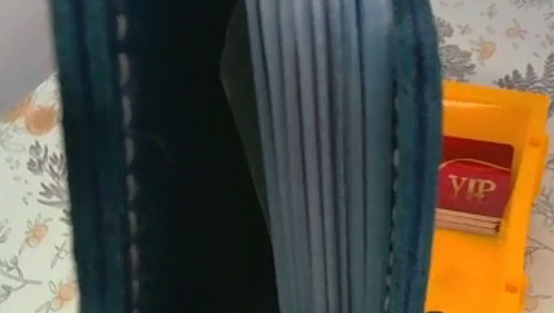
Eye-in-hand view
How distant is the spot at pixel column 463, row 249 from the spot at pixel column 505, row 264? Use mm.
The distance is about 85 millimeters.

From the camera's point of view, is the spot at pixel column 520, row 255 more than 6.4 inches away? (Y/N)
Y

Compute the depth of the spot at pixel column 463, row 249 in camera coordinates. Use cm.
The spot at pixel column 463, row 249 sits about 42.3 centimeters away.

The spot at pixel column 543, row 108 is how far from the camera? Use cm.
Its depth is about 37.7 centimeters.

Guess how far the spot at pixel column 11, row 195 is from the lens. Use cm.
53.6 centimeters from the camera.

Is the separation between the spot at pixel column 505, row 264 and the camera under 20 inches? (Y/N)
Y

